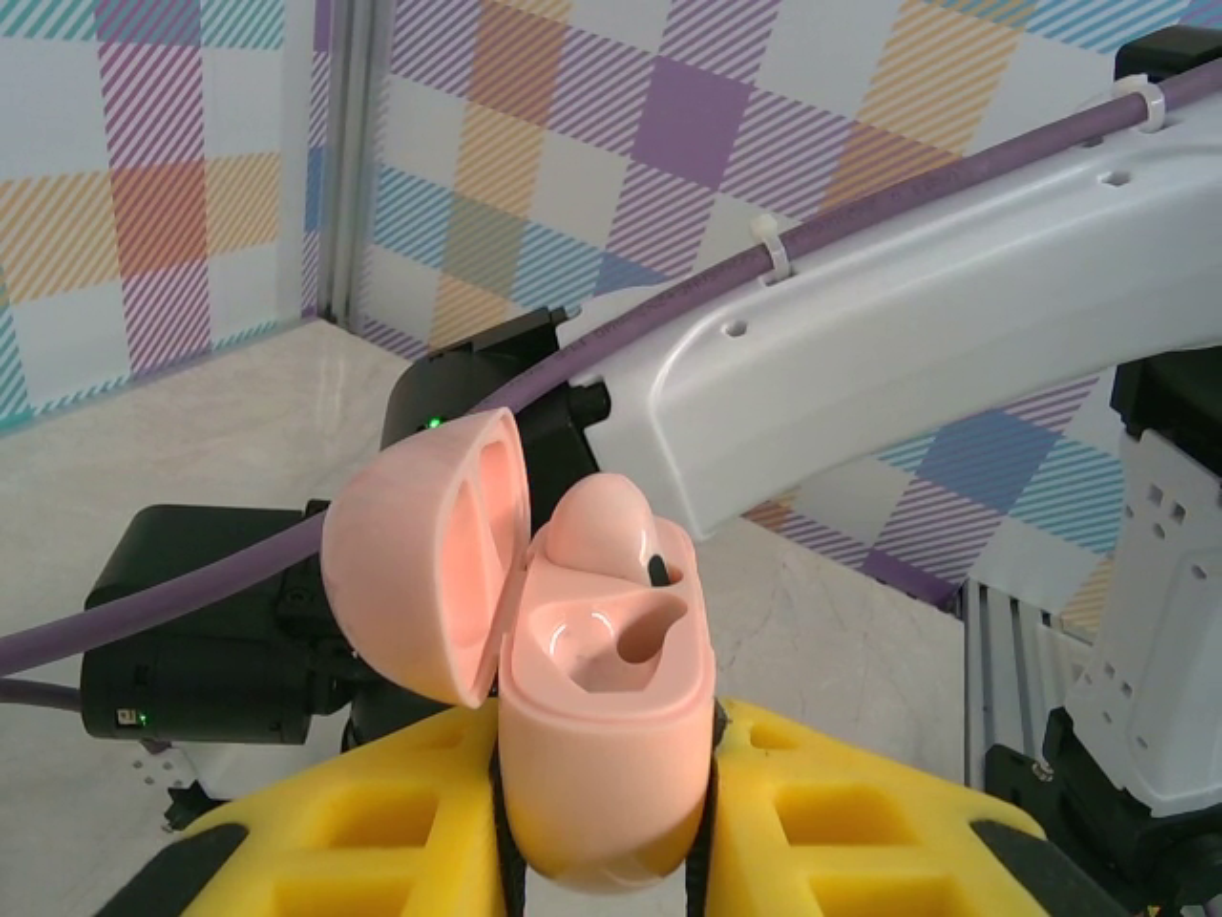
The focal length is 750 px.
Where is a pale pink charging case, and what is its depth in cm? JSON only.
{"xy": [602, 763], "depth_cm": 6.4}
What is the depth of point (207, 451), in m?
0.583
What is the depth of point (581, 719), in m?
0.063
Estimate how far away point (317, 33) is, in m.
0.696
